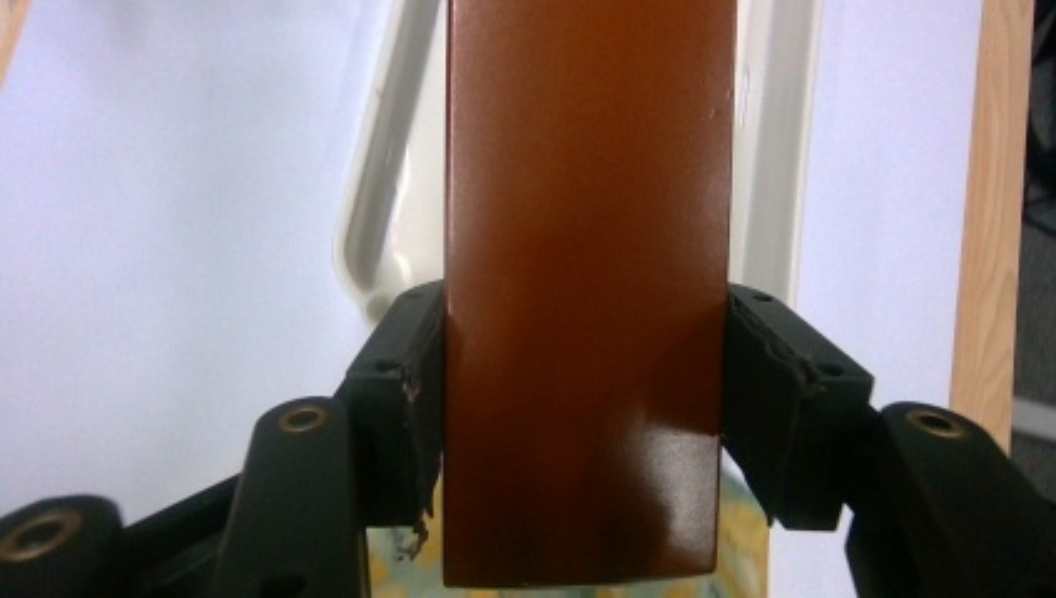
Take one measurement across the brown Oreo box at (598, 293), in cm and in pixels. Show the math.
True size: about 4.2 cm
Opposite edges: (446, 292), (725, 295)
Size in the image = sqrt((725 - 446)^2 + (295 - 292)^2) = 279 px
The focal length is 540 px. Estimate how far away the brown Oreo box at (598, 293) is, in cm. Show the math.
Depth = focal length * true size / size in the image = 540 * 4.2 / 279 = 8.1 cm
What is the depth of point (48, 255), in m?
0.21
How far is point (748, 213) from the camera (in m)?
0.29
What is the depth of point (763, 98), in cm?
29.6
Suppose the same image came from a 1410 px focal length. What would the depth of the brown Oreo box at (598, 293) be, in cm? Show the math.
Depth = focal length * true size / size in the image = 1410 * 4.2 / 279 = 21.2 cm
